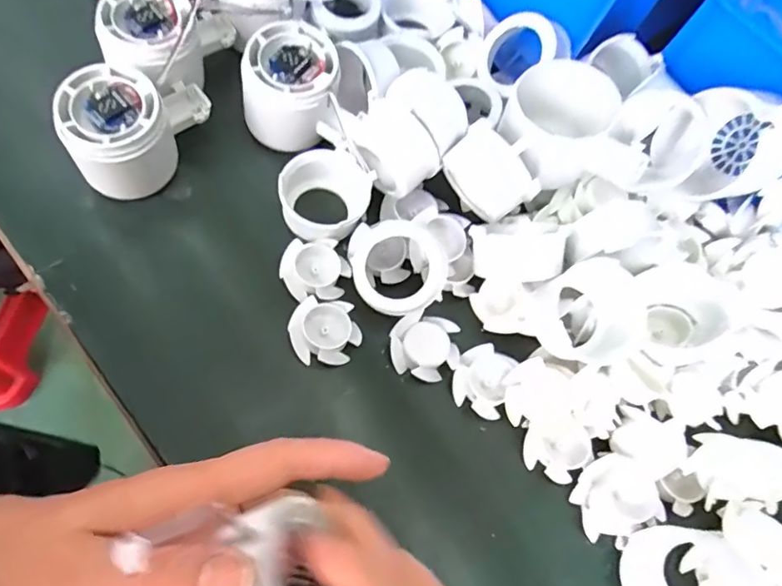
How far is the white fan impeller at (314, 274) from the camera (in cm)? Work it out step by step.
Edges: (278, 270), (350, 270)
Real size ≈ 4.3 cm
Size in pixels = 350 − 278 = 72 px
Focal length ≈ 520 px
Depth = focal length × real size / size in pixels = 520 × 4.3 / 72 = 31.1 cm
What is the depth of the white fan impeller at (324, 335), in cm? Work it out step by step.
Edges: (287, 330), (360, 330)
Real size ≈ 4.2 cm
Size in pixels = 360 − 287 = 73 px
Depth = focal length × real size / size in pixels = 520 × 4.2 / 73 = 29.9 cm
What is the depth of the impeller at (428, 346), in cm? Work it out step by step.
Edges: (422, 310), (422, 381)
Real size ≈ 4.2 cm
Size in pixels = 381 − 310 = 71 px
Depth = focal length × real size / size in pixels = 520 × 4.2 / 71 = 30.8 cm
